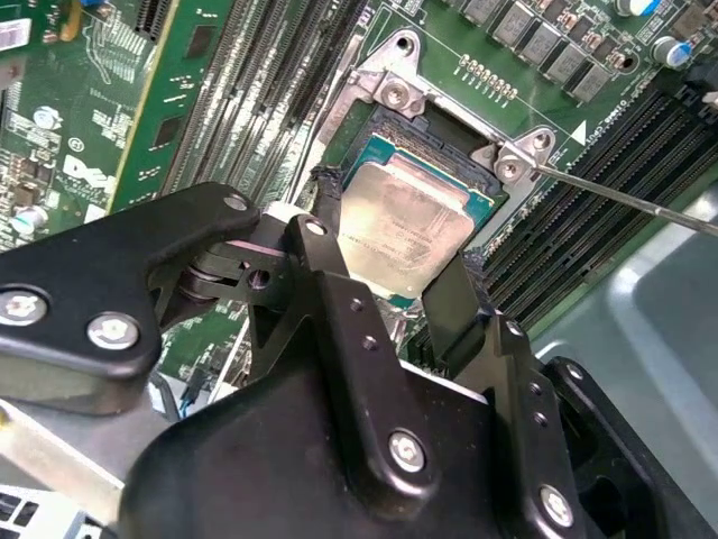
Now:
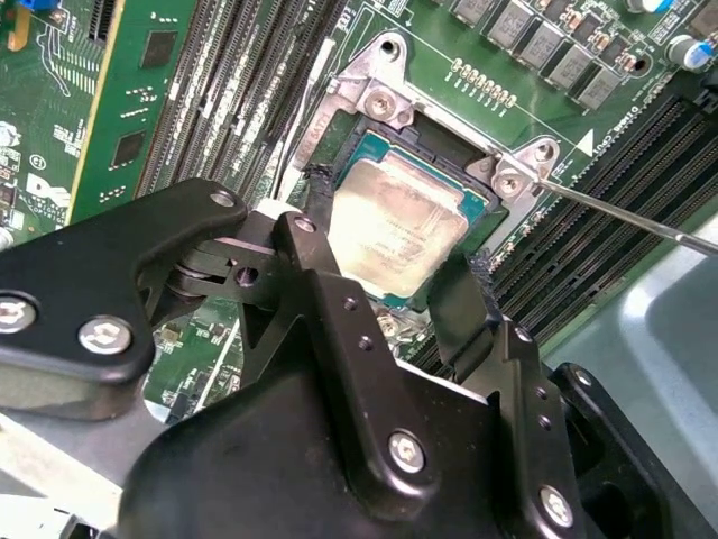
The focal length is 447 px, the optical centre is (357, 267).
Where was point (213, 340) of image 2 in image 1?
[231, 316]
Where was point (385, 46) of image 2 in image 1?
[400, 42]
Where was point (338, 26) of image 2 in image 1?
[359, 23]
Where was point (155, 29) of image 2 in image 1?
[200, 24]
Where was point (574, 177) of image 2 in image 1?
[569, 165]
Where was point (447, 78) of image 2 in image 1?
[455, 72]
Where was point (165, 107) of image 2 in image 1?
[199, 94]
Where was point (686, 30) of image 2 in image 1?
[669, 32]
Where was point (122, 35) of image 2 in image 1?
[174, 28]
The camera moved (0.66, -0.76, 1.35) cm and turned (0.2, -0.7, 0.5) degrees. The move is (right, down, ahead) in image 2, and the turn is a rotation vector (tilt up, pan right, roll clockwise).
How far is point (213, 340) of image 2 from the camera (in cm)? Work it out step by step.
Same point in image 1: (231, 316)
Lens distortion: small
With the camera's turn undone = (231, 316) rotated by (-0.2, 0.7, -0.5) degrees = (237, 318)
Shift in x = 237 − 213 = 24 px
Pixels from centre = 237 − 357 = -120 px
Depth = (focal length × move right − pixels from centre × move ahead) ÷ shift = (447 × 0.66 − (-120) × 1.35) ÷ 24 = (295.02 − (-162)) ÷ 24 = 457.02 ÷ 24 = 19.0 cm
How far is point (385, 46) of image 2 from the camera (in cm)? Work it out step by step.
Same point in image 1: (400, 42)
Lens distortion: small
With the camera's turn undone = (400, 42) rotated by (-0.2, 0.7, -0.5) degrees = (403, 43)
Shift in x = 403 − 385 = 18 px
Pixels from centre = 403 − 357 = 46 px
Depth = (focal length × move right − pixels from centre × move ahead) ÷ shift = (447 × 0.66 − 46 × 1.35) ÷ 18 = (295.02 − 62.1) ÷ 18 = 232.92 ÷ 18 = 12.9 cm
